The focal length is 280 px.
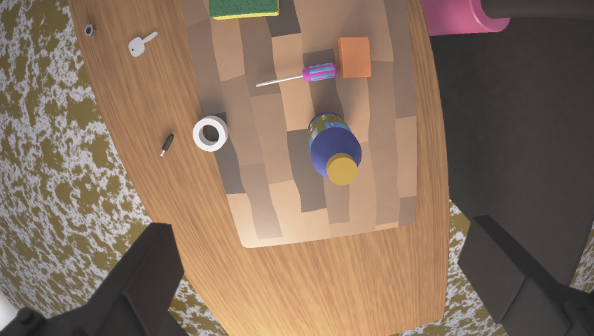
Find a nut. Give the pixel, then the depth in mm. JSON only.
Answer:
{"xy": [92, 30], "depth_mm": 338}

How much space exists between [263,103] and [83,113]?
4.652 feet

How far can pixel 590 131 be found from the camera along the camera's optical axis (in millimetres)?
297

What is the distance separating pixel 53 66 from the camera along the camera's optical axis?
44.08 inches

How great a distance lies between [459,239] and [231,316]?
1.520 metres

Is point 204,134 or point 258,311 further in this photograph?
point 258,311

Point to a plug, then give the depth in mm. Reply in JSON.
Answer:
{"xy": [167, 143], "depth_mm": 415}

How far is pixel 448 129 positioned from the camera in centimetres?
93.1

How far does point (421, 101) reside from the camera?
39.9cm

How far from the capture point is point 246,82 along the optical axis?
38.9cm

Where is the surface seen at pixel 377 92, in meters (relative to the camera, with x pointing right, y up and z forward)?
(0.117, 0.111, 0.393)

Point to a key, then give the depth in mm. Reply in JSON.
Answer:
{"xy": [139, 45], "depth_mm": 360}

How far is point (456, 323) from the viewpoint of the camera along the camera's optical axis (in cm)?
191.7

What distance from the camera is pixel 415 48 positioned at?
368mm

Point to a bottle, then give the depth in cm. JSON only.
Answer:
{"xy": [333, 148], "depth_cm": 29.2}

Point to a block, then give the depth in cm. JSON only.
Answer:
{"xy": [354, 57], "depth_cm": 35.0}

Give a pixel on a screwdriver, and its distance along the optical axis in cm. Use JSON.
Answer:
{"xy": [310, 73], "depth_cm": 36.6}

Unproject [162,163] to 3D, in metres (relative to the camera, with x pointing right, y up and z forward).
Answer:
(-0.226, 0.008, 0.439)

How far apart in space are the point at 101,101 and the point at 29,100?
1.603 m

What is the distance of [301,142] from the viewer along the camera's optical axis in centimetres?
42.4

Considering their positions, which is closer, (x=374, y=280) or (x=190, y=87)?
(x=190, y=87)

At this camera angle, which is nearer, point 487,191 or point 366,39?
point 366,39

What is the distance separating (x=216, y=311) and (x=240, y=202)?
0.314 metres
